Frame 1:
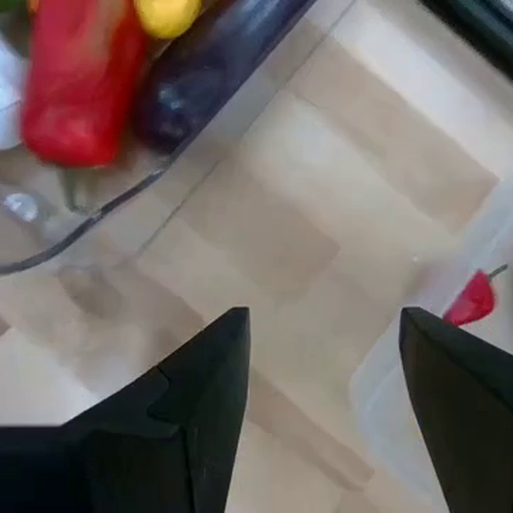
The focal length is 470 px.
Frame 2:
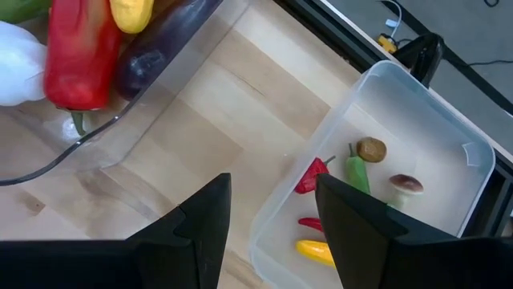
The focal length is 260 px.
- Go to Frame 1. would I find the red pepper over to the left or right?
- Left.
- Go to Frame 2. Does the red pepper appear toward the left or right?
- Left.
